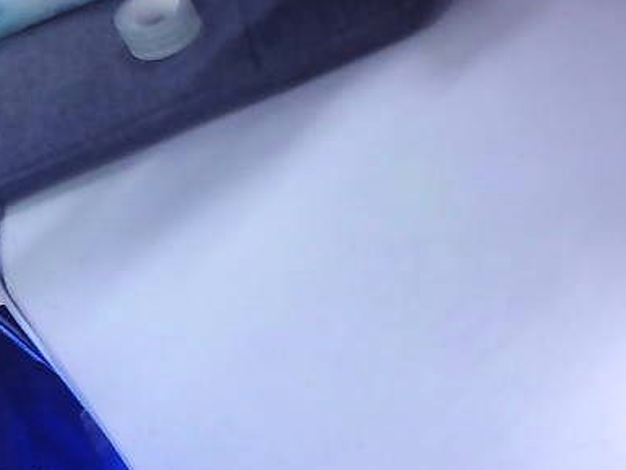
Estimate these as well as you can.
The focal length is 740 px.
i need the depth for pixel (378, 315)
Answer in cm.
~31.5 centimeters
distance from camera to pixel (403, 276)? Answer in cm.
~32.1 centimeters
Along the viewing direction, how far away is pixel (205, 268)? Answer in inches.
~14.1 inches
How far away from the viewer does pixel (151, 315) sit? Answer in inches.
~13.9 inches
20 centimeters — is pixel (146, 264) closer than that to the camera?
No
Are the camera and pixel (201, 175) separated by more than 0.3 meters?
Yes
